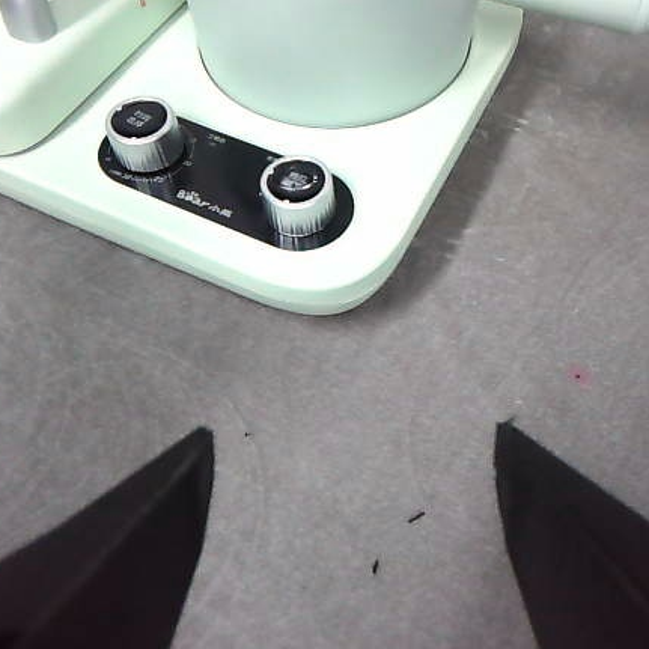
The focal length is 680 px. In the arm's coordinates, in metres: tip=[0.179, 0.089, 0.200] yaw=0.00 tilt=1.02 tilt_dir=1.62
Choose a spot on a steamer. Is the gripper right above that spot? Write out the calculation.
Steamer: pixel (332, 39)
Going straight down, the gripper lands at: (382, 639)
Offset right in the picture ≈ -0.015 m
Offset up in the picture ≈ 0.221 m
Picture right, in the arm's axes = (cos(yaw), sin(yaw)) = (cos(0.00), sin(0.00)) = (1.000, 0.000)
Picture up, in the arm's axes = (-sin(yaw), cos(yaw)) = (0.000, 1.000)
Move = offset right × picture right + offset up × picture up = -0.015 × (1.000, 0.000) + 0.221 × (0.000, 1.000) = (-0.015, 0.221) m
Target = tip + move = (0.179, 0.089) + (-0.015, 0.221) = (0.164, 0.310) m
Length of the move = √((-0.015)² + 0.221²) = 0.222 m
Lined up (within 0.02 m)? 0.222 ≥ 0.02, so no
